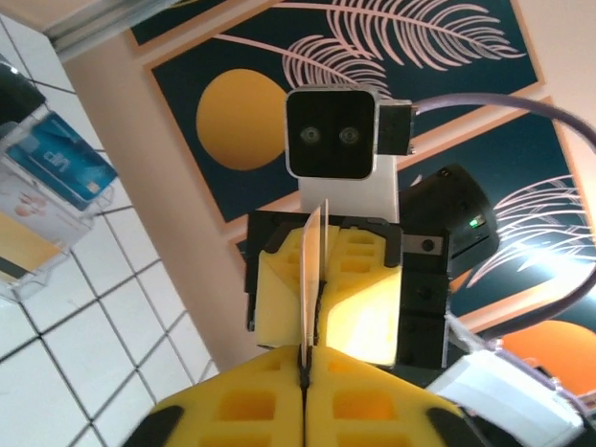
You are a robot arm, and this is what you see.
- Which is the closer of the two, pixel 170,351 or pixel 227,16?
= pixel 170,351
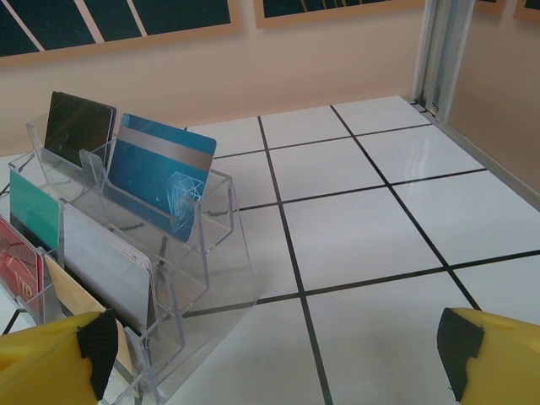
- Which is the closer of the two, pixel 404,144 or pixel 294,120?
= pixel 404,144
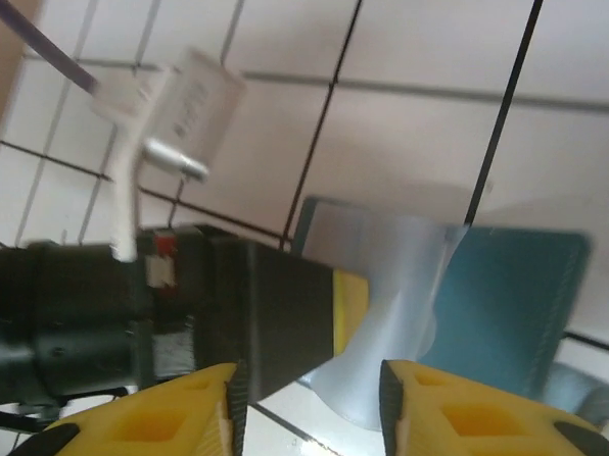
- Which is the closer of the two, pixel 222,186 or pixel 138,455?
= pixel 138,455
